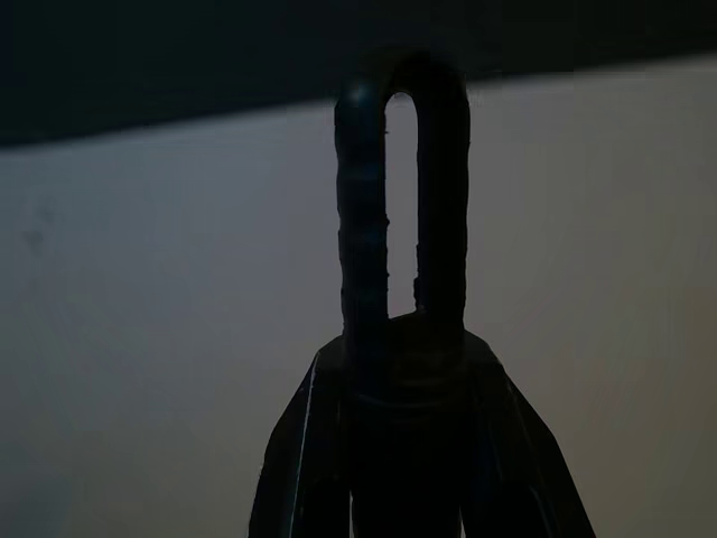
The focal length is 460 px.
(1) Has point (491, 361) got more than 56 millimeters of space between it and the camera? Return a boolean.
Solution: true
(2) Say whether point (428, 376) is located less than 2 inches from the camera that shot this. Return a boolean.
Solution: false
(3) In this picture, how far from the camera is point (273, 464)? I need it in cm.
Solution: 6.6 centimeters
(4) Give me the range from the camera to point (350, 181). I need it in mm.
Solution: 64 millimeters
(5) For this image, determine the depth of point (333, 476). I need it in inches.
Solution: 2.5 inches
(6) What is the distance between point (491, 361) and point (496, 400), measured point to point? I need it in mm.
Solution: 9 millimeters
